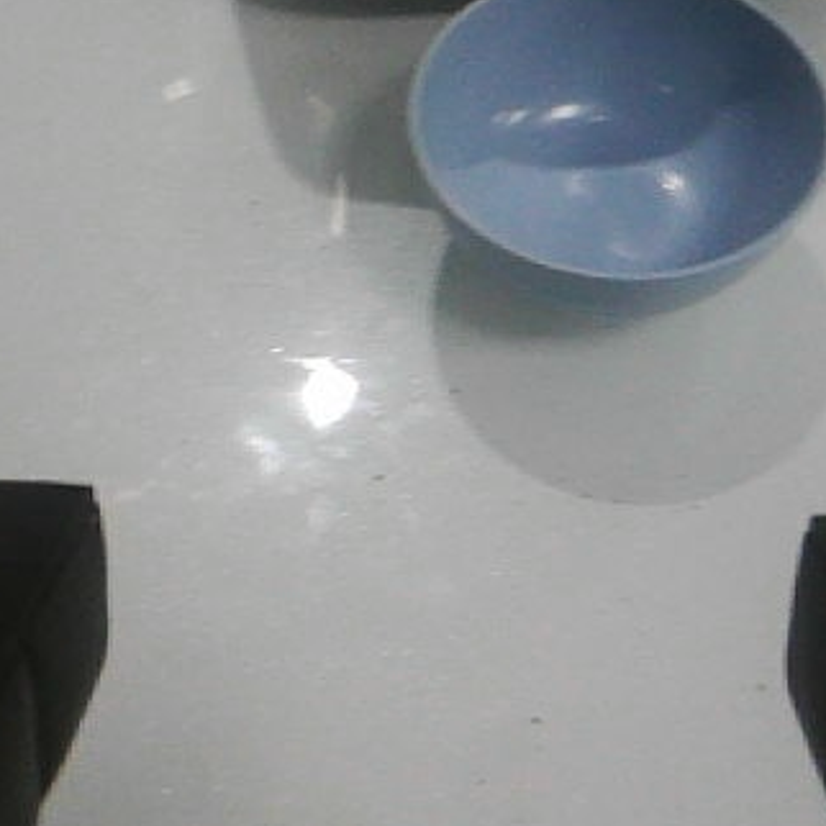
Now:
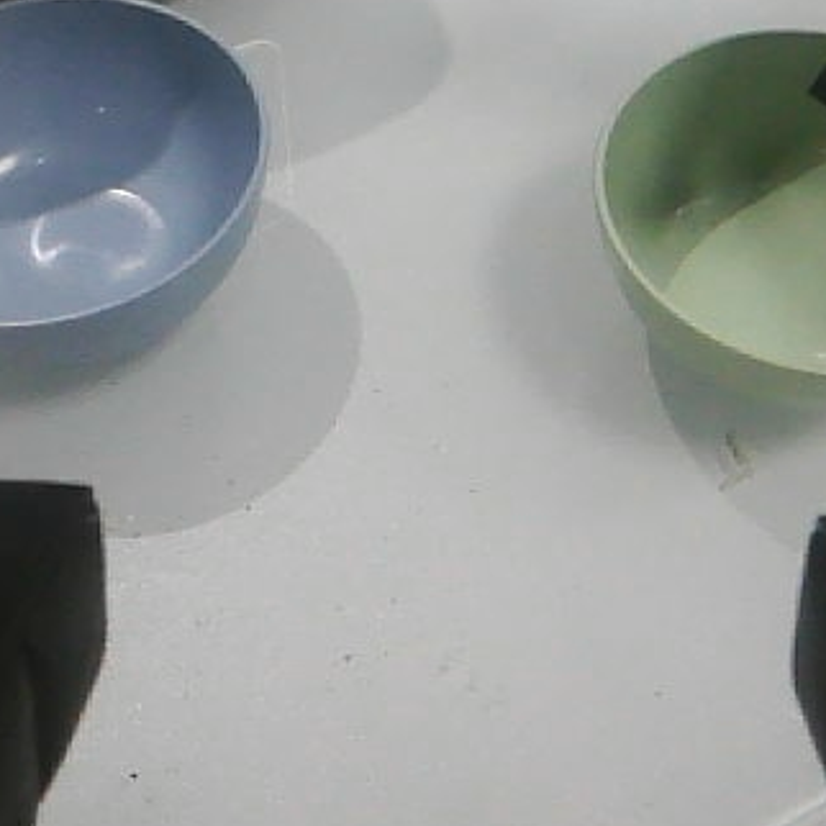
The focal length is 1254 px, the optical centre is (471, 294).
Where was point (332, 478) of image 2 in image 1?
[785, 508]
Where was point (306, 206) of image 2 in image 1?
[818, 233]
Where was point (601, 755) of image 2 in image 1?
out of view
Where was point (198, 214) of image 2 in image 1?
[718, 210]
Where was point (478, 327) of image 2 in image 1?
out of view
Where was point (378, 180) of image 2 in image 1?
out of view
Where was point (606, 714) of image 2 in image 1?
out of view
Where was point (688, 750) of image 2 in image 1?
out of view
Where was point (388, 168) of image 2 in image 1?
out of view
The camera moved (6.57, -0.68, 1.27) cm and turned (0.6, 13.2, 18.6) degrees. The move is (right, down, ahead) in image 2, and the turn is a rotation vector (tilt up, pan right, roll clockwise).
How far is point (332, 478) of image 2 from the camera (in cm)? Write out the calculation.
Match in image 1: (785, 508)
Lens distortion: small
Corrected for the turn = (785, 508) rotated by (-0.6, -13.2, -18.6) degrees = (546, 452)
Shift in x = 546 - 332 = 214 px
Pixels from centre = 546 - 471 = 75 px
Depth = (focal length × move right - pixels from centre × move ahead) / shift = (1254 × 6.57 - 75 × 1.27) / 214 = (8238.78 - 95.25) / 214 = 8143.53 / 214 = 38.1 cm
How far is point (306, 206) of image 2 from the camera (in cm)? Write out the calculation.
Match in image 1: (818, 233)
Lens distortion: small
Corrected for the turn = (818, 233) rotated by (-0.6, -13.2, -18.6) degrees = (492, 190)
Shift in x = 492 - 306 = 186 px
Pixels from centre = 492 - 471 = 21 px
Depth = (focal length × move right - pixels from centre × move ahead) / shift = (1254 × 6.57 - 21 × 1.27) / 186 = (8238.78 - 26.67) / 186 = 8212.11 / 186 = 44.2 cm
